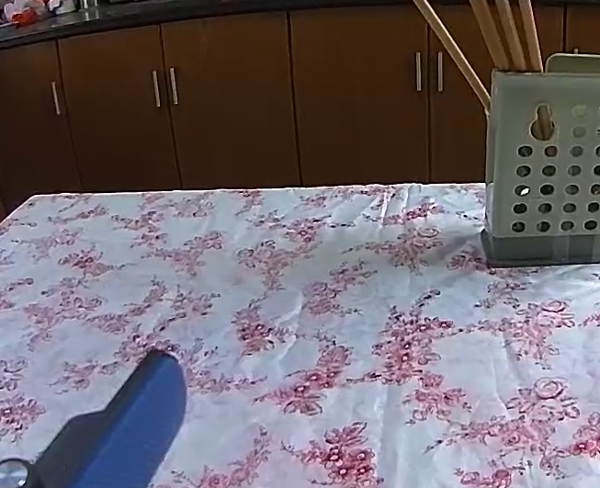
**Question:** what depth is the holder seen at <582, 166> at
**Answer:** 33.5 centimeters

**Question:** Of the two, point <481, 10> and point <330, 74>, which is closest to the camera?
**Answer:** Point <481, 10>

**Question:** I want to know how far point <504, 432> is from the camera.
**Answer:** 24.7 centimeters

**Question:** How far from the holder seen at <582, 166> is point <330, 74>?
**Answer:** 120.9 centimeters

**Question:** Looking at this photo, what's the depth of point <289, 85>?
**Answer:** 150.1 centimeters

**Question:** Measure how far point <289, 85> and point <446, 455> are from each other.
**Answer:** 136.9 centimeters

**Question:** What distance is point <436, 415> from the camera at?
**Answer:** 26.5 centimeters

